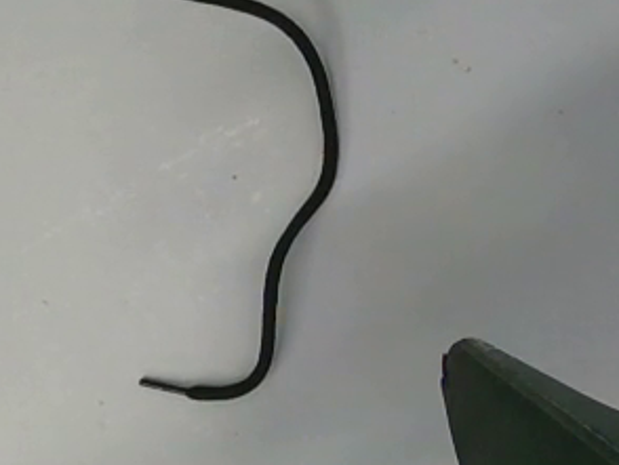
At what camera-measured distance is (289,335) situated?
257 mm

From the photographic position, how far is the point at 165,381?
10.45 inches

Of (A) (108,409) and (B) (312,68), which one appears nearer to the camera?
(B) (312,68)

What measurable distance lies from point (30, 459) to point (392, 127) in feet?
0.55

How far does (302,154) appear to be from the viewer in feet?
0.82

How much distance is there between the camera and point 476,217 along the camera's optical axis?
24.3cm

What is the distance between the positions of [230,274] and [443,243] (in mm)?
65

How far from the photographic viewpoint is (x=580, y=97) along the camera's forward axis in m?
0.23

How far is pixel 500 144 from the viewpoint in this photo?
24.0 centimetres

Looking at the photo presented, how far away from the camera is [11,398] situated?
276 millimetres

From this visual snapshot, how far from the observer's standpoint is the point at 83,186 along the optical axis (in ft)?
0.86

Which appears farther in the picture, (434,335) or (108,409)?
(108,409)

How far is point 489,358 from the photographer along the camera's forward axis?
0.13 metres

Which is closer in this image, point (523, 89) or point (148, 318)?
point (523, 89)

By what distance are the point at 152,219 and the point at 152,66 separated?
0.157ft

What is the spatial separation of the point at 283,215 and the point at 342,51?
51 mm

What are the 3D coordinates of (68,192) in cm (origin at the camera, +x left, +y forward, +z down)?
(7.9, 26.4, -1.3)

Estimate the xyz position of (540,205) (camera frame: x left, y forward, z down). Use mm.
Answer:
(-64, 240, -7)

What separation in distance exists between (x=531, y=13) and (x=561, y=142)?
0.04 m

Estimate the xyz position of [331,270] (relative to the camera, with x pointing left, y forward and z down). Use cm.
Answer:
(-0.6, 25.2, 1.2)

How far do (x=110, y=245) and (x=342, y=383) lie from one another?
0.283 feet
